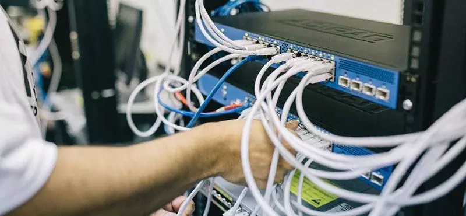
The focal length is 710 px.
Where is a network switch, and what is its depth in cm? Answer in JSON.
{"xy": [331, 46], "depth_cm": 127.4}
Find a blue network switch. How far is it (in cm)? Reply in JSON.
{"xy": [345, 68], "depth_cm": 120.5}
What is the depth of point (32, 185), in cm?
107.9
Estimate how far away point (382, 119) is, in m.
1.239
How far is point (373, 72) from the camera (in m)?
1.152
